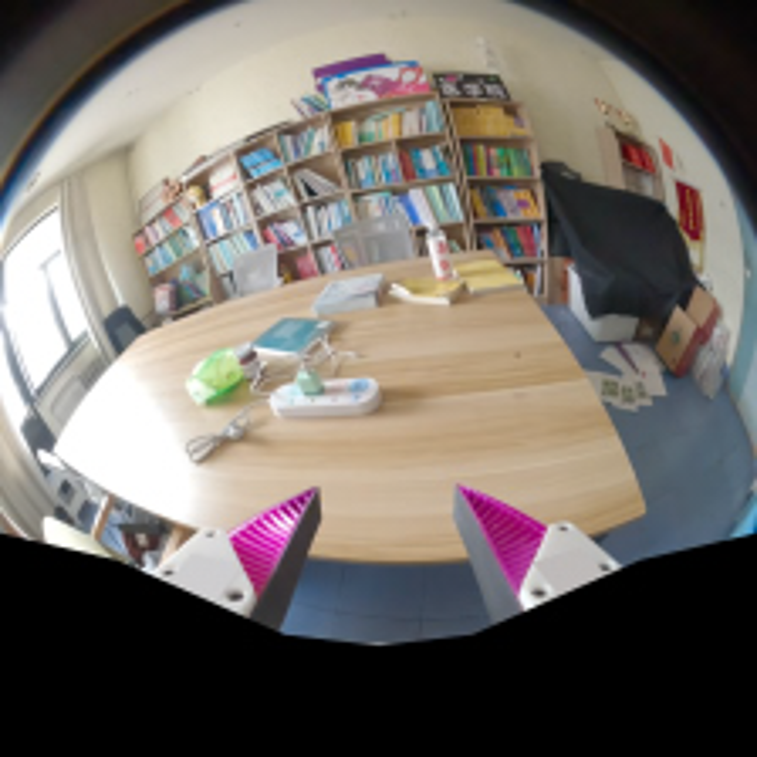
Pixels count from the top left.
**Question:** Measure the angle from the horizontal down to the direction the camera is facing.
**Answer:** 37°

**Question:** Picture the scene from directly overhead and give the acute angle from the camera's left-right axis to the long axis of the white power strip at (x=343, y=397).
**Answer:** 7°

